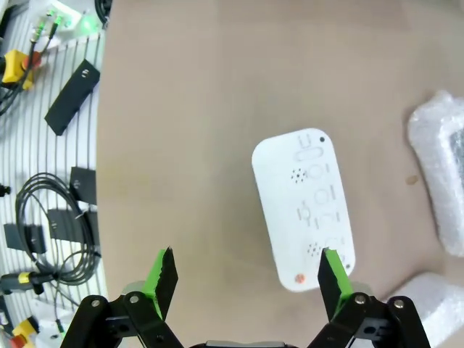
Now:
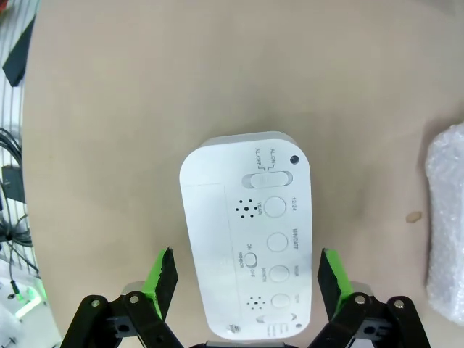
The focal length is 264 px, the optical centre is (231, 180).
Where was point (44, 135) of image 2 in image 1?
[120, 159]
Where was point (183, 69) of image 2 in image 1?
[234, 100]
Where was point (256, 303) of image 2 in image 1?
[314, 249]
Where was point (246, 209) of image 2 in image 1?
[297, 176]
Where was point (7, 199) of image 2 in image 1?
[52, 240]
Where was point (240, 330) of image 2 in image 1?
[304, 279]
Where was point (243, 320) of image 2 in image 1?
[307, 268]
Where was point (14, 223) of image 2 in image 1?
[59, 264]
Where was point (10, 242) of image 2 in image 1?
[54, 283]
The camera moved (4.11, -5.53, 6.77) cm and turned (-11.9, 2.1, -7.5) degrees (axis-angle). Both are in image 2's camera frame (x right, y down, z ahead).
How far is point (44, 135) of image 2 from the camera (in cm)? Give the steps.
Same point in image 1: (120, 159)
Lens distortion: too large to triangulate
Depth by eye ≈ 19.2 cm
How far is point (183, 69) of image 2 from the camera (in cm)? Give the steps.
Same point in image 1: (234, 100)
Lens distortion: too large to triangulate
Depth by eye ≈ 17.0 cm
